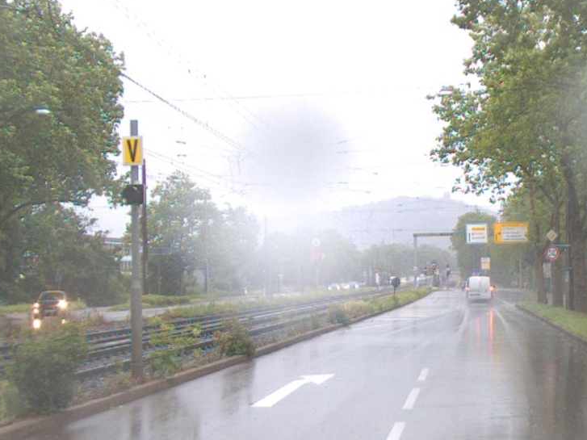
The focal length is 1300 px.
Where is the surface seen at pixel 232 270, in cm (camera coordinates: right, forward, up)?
(-88, 1915, -70)

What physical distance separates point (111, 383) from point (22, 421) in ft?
11.8

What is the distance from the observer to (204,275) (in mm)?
19102

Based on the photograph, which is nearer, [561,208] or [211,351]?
[211,351]

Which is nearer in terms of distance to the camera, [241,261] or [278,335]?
[241,261]

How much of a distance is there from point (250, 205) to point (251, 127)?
1066 mm

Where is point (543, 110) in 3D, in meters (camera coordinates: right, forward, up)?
(8.63, 44.64, 3.64)

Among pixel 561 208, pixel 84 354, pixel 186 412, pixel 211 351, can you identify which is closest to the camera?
pixel 84 354

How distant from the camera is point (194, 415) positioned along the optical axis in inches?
742

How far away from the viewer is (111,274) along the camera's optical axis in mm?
18953

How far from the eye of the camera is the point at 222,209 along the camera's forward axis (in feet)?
62.9

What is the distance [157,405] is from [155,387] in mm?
959

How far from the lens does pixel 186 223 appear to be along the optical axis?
19141 millimetres

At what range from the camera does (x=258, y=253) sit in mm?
19051

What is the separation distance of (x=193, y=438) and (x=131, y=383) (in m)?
2.15

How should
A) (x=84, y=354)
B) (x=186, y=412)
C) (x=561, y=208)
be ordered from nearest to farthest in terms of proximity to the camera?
1. (x=84, y=354)
2. (x=186, y=412)
3. (x=561, y=208)

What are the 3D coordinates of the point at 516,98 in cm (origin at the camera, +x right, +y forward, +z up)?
(786, 4582, 412)

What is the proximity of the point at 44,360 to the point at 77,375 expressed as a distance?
38 cm

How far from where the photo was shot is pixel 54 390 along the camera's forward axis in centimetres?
1385

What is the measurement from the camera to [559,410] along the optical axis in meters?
58.7

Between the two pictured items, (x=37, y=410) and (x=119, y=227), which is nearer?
(x=37, y=410)

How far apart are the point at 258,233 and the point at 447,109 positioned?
45.1 m

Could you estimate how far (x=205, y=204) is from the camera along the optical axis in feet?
62.7
